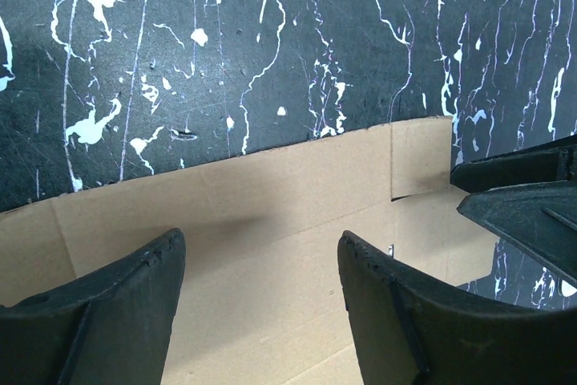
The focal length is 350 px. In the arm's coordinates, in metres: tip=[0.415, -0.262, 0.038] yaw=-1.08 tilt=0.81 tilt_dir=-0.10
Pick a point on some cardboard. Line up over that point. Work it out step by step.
Cardboard: pixel (263, 208)
Going straight down, the gripper lands at: (239, 224)
Error right in the image: about 0.013 m
Error up in the image: about 0.007 m
Image right, in the arm's axes = (cos(yaw), sin(yaw)) = (cos(-1.08), sin(-1.08)) = (0.471, -0.882)
Image up, in the arm's axes = (-sin(yaw), cos(yaw)) = (0.882, 0.471)
Move = error right * image right + error up * image up = 0.013 * (0.471, -0.882) + 0.007 * (0.882, 0.471) = (0.012, -0.008) m
Target = tip + move = (0.415, -0.262) + (0.012, -0.008) = (0.427, -0.270) m
Length of the move = sqrt(0.012^2 + (-0.008)^2) = 0.014 m
Lined up to begin with (within 0.02 m)? 0.014 < 0.02, so yes
